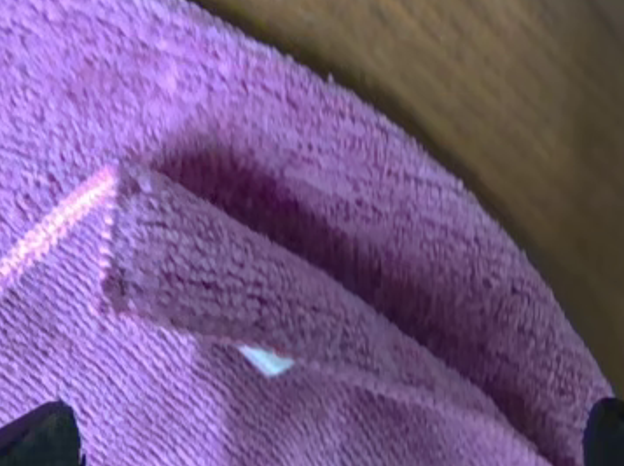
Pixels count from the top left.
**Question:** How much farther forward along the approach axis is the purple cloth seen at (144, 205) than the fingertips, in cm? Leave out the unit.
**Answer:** 2.9

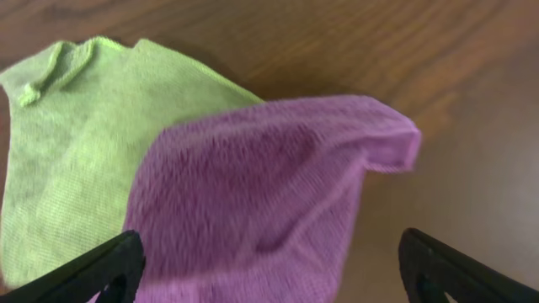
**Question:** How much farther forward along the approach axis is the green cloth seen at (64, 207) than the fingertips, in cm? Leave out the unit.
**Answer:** 5.7

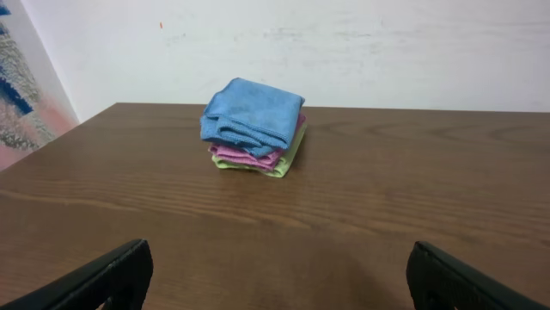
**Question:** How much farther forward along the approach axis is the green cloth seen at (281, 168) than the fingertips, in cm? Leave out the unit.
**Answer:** 28.2

